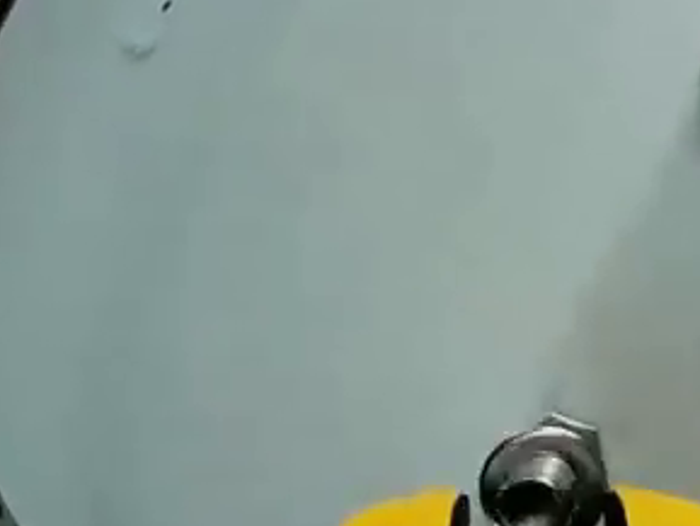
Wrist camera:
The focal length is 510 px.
I'd like to know which is nearer the camera: the white tabletop at [325, 161] or the surface at [381, 466].
A: the surface at [381, 466]
B: the white tabletop at [325, 161]
Answer:
A
Check which of the surface at [604, 132] and the hex nut at [543, 483] is farther from the camera.
A: the surface at [604, 132]
B: the hex nut at [543, 483]
Answer:
A
40 cm — is the surface at [546, 168] closer than that to the camera?
A: No
B: Yes
Answer:
B
Is the surface at [158, 403] farther from the camera than the surface at [473, 37], or is it the other way around?
A: the surface at [473, 37]
B: the surface at [158, 403]
Answer:
B
distance from camera to the surface at [388, 437]?
A: 6.5 cm
B: 9.5 cm
C: 14.0 cm
D: 20.5 cm
Answer:
D
I'm wondering how far the hex nut at [543, 483] is from the white tabletop at [325, 161].
A: 17.3 cm
B: 25.0 cm
Answer:
A
Does the surface at [587, 197] lie beyond 43 cm of the camera?
A: No
B: Yes
Answer:
A
Checking: how far is the surface at [473, 37] from the surface at [381, 466]?
A: 19.2 cm
B: 3.4 cm
C: 6.1 cm
D: 10.8 cm
Answer:
A
